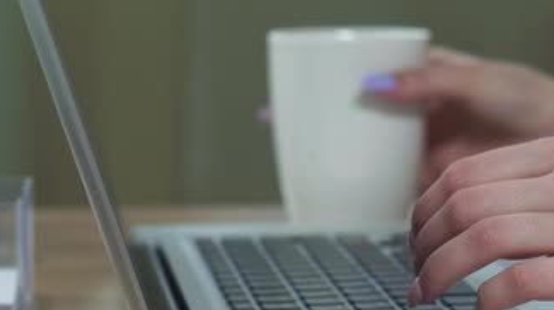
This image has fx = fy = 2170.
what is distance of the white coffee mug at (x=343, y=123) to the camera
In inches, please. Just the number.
43.6
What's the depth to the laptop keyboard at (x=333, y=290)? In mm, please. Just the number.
858
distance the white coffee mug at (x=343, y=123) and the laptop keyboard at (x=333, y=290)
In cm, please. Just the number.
25.9
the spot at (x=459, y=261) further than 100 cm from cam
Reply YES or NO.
NO.
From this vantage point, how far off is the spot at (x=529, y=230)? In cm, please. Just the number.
77.2
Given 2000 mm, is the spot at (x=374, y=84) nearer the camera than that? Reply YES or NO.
YES.
